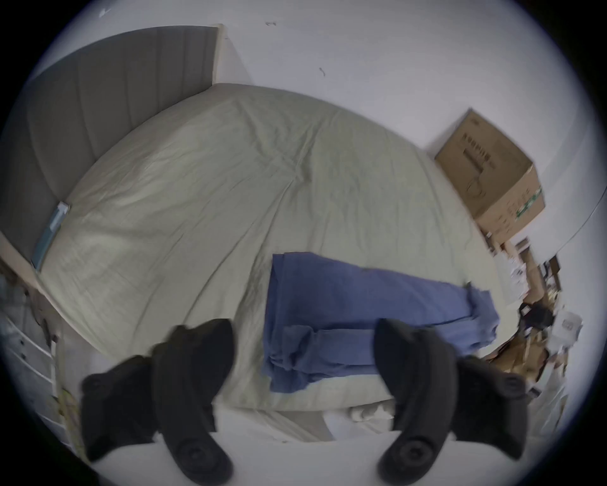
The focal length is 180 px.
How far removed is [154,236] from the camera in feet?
0.646

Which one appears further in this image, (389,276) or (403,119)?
(403,119)

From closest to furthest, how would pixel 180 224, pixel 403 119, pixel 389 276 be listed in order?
pixel 180 224 → pixel 389 276 → pixel 403 119

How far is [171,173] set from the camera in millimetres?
261

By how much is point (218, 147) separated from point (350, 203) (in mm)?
309

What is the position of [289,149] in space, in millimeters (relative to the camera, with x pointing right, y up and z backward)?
(-34, 222, -388)

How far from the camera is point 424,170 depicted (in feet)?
2.187

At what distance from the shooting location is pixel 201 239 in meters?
0.222

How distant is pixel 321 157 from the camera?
40.9 cm

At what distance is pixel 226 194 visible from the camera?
0.894 ft

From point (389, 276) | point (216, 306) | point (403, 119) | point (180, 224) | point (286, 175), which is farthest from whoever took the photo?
point (403, 119)

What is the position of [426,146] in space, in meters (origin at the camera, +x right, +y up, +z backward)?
(0.831, 0.666, -0.921)

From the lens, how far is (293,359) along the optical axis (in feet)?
0.583

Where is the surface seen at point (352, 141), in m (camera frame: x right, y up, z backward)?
(0.164, 0.343, -0.530)

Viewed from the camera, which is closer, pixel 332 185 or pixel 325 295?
pixel 325 295

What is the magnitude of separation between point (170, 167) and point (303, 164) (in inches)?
11.00

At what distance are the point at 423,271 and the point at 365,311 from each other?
187 millimetres

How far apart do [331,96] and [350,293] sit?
3.374 ft

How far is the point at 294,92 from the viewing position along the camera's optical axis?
74.9cm

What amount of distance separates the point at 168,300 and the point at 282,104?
75.3cm

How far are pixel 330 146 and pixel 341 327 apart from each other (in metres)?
0.453

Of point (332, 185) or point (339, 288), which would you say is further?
point (332, 185)

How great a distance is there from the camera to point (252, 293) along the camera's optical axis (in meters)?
0.207
